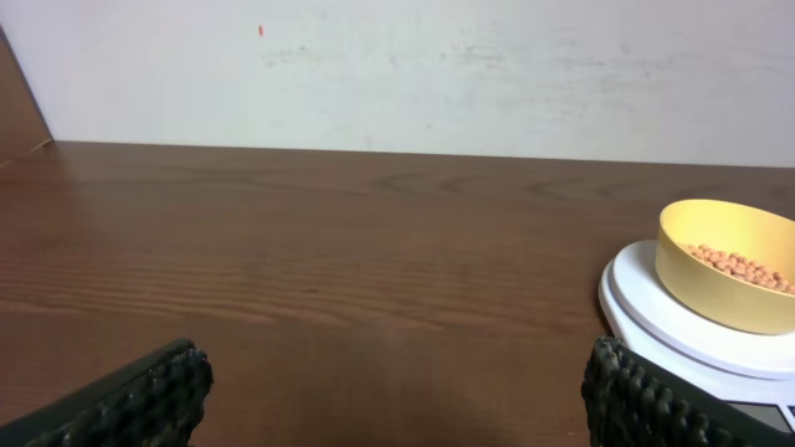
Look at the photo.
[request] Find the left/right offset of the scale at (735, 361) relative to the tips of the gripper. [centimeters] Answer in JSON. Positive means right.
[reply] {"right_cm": 21.7}
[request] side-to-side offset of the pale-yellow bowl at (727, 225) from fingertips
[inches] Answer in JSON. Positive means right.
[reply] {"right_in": 10.6}
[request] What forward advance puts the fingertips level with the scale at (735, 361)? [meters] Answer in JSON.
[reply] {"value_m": 0.122}
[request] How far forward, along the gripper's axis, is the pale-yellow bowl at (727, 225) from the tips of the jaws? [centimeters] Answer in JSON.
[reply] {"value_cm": 22.3}
